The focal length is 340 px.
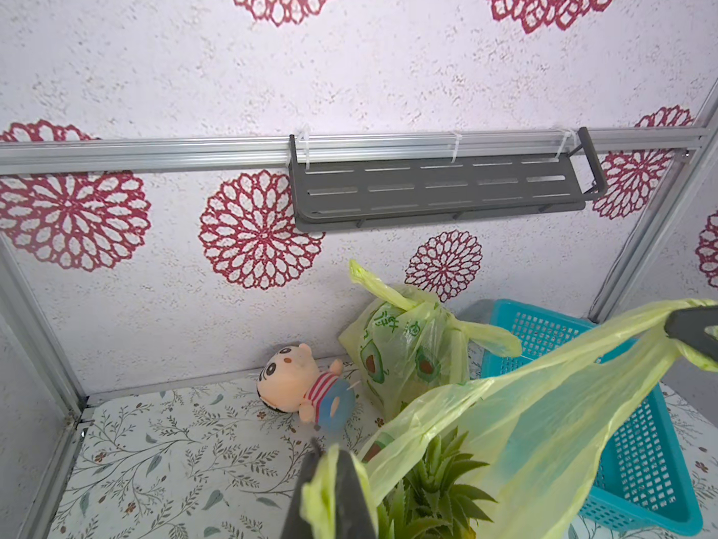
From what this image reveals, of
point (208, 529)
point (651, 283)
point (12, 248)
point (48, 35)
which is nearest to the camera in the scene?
point (48, 35)

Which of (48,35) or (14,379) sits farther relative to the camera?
(14,379)

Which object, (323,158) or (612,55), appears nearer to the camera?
(323,158)

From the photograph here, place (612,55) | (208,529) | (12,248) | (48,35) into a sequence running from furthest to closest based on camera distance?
1. (612,55)
2. (208,529)
3. (12,248)
4. (48,35)

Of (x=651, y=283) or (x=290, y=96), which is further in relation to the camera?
(x=651, y=283)

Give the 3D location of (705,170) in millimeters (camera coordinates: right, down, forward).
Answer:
(643, -172, 690)

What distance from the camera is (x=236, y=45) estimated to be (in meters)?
0.391

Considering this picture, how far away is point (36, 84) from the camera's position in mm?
342

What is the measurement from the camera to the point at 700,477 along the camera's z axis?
1.904ft

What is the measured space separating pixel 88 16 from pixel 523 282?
33.06 inches

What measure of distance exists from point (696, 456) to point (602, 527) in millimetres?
241

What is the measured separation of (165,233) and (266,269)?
0.511 feet

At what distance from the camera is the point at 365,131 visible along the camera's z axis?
1.636 ft

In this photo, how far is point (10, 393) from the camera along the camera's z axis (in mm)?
477

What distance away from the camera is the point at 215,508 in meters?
0.482

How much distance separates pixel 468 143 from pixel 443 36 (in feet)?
0.457

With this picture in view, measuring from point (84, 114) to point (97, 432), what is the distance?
1.607 feet

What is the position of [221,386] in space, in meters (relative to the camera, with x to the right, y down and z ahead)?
(-0.270, 0.214, 0.649)

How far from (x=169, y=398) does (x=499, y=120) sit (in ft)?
2.403

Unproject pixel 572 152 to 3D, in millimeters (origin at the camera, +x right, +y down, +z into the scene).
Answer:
(353, -182, 602)

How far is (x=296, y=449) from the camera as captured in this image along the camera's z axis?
0.562 meters

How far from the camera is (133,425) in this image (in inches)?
22.66

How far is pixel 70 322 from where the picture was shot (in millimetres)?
483
